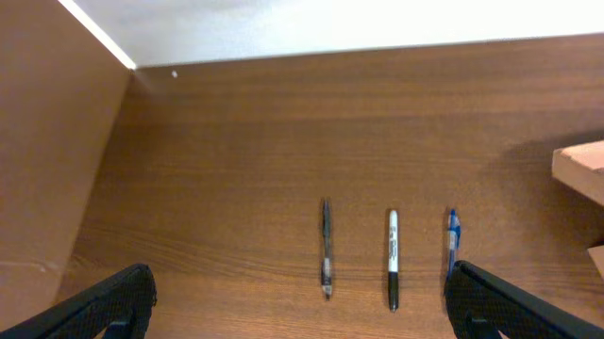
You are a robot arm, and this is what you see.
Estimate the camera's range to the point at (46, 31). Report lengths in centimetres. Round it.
About 49 cm.

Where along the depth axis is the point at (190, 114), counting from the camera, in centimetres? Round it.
About 60 cm.

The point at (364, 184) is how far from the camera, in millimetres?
About 480 mm.

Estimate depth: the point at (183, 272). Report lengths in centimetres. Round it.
About 48 cm.

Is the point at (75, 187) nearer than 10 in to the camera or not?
Nope.

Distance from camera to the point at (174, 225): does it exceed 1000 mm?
Nope.

